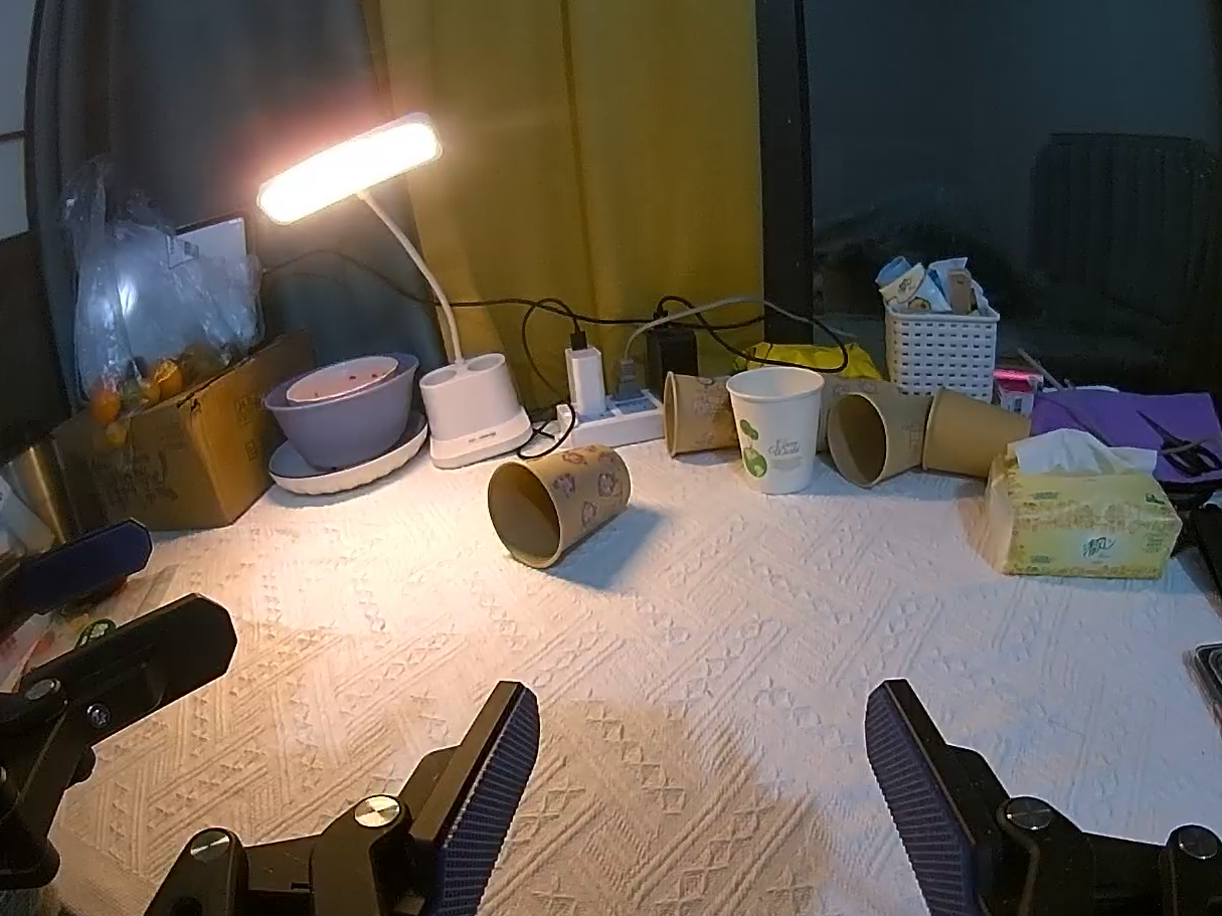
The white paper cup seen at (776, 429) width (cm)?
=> The white paper cup seen at (776, 429) is roughly 6.0 centimetres across.
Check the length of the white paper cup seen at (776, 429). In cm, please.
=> Measured end to end, the white paper cup seen at (776, 429) is approximately 10.0 centimetres.
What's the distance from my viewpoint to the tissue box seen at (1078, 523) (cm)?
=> The tissue box seen at (1078, 523) has a depth from the camera of 32.2 centimetres.
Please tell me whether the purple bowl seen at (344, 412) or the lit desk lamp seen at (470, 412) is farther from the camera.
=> Of the purple bowl seen at (344, 412) and the lit desk lamp seen at (470, 412), the one sitting further away is the lit desk lamp.
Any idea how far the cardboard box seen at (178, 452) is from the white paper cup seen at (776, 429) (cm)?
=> The cardboard box seen at (178, 452) and the white paper cup seen at (776, 429) sit about 52.6 centimetres from each other.
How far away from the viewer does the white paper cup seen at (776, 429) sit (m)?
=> The range from the camera to the white paper cup seen at (776, 429) is 0.434 metres.
